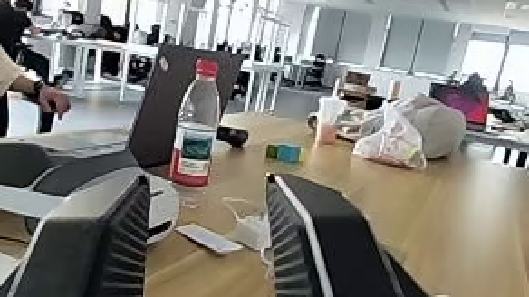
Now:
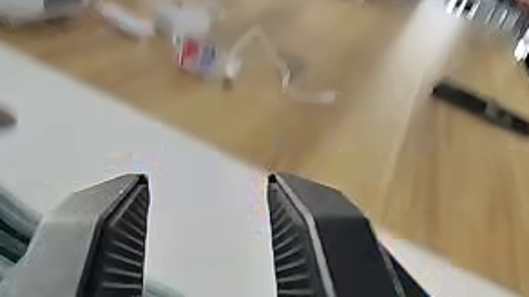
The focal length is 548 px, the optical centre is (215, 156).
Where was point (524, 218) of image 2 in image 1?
out of view
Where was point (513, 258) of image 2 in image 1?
out of view
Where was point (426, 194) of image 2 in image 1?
out of view
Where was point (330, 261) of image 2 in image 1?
on the gripper
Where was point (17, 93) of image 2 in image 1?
out of view
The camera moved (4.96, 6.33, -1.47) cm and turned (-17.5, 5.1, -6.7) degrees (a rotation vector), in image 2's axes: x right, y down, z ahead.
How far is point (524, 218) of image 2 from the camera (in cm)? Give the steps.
Same point in image 1: out of view, so can't triangulate
Estimated depth ≈ 59.3 cm
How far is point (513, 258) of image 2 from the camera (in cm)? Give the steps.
Same point in image 1: out of view, so can't triangulate
Estimated depth ≈ 50.6 cm
